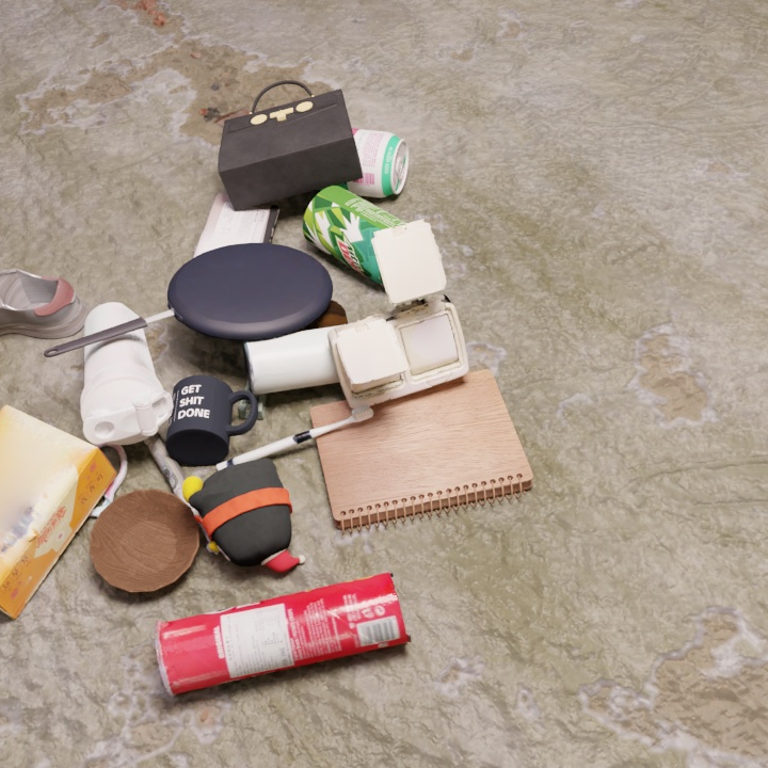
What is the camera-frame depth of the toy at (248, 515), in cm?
100.5
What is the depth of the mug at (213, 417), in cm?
110.6
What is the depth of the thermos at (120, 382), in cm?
114.6
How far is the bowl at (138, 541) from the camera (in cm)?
103.6
